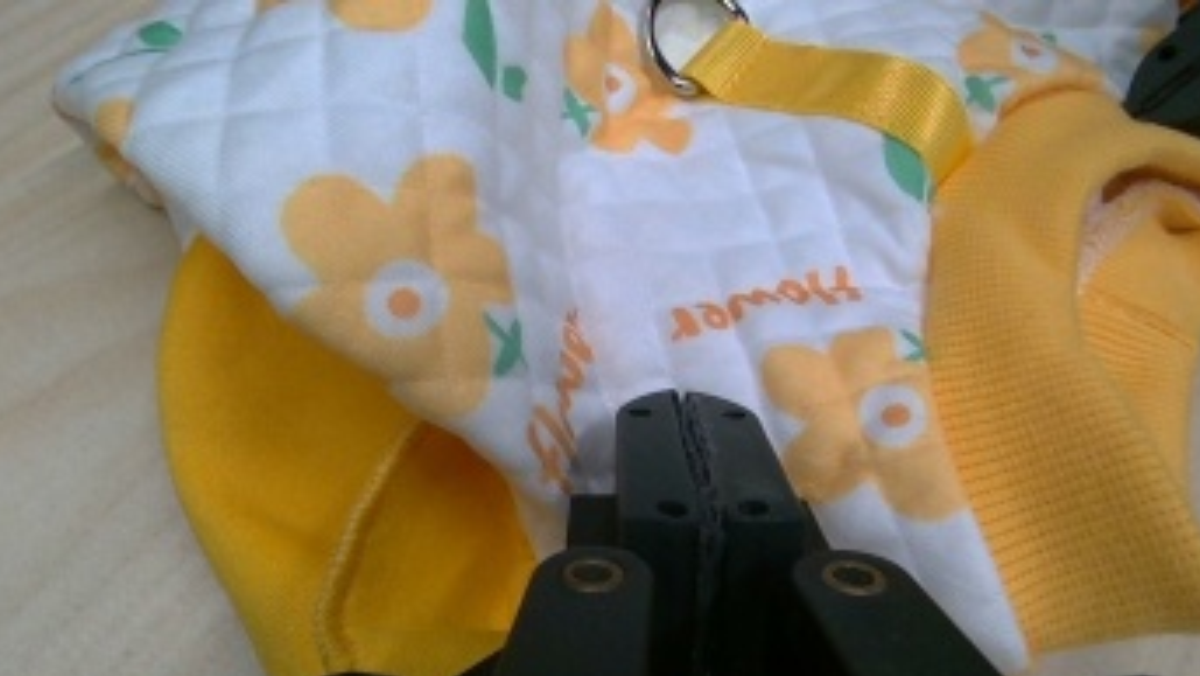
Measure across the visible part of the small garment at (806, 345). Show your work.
Actual size ≈ 15.2 cm
Opposite edges: (166, 345), (1198, 345)
Size in pixels = 1198 - 166 = 1032 px
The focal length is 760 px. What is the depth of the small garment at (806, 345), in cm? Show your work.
Distance = focal length · actual size / size in pixels = 760 · 15.2 / 1032 = 11.2 cm
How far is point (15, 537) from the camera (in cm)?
10.6
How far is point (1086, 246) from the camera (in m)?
0.116
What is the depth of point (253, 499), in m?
0.092
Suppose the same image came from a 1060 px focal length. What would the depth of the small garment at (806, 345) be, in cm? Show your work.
Distance = focal length · actual size / size in pixels = 1060 · 15.2 / 1032 = 15.6 cm
